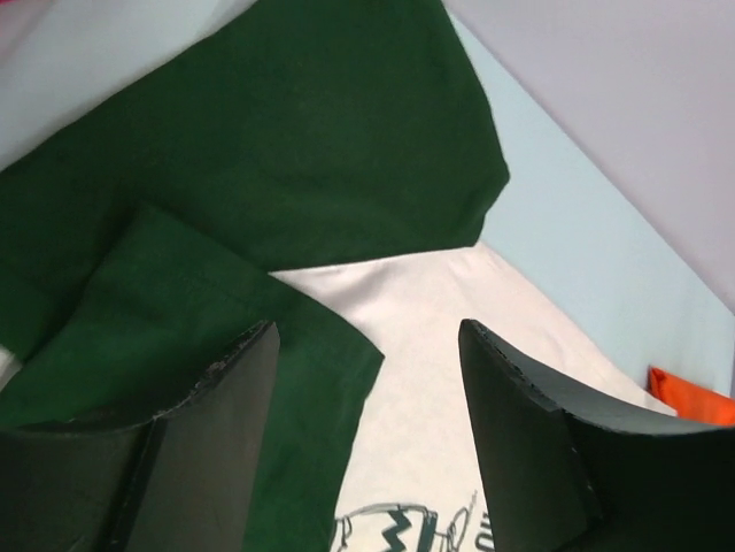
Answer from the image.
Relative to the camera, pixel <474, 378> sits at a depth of 0.130 metres.
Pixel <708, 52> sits 0.321 metres from the camera.
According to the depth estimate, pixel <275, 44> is 0.261 metres from the camera.
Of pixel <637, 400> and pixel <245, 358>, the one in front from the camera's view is pixel <245, 358>.
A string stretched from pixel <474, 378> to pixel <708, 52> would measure 0.345 metres.
